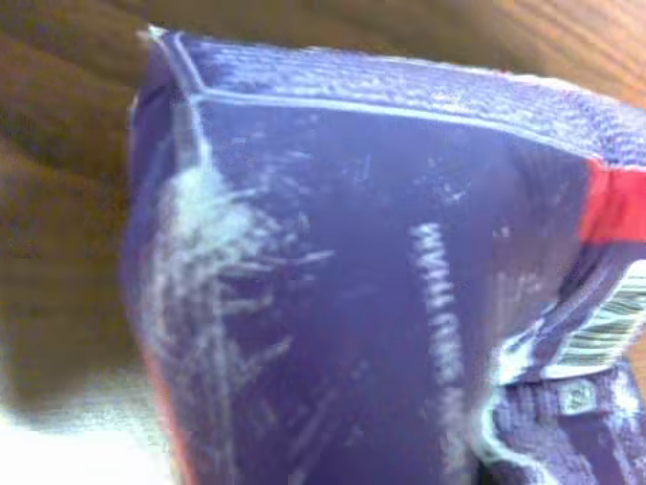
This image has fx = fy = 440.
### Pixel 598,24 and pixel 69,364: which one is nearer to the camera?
pixel 69,364

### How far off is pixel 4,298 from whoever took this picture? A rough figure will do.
approximately 3 inches

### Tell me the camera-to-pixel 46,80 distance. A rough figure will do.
approximately 3 inches

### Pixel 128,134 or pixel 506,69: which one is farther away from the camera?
pixel 506,69

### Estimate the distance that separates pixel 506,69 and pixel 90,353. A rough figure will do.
approximately 6 inches

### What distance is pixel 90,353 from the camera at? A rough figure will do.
approximately 4 inches

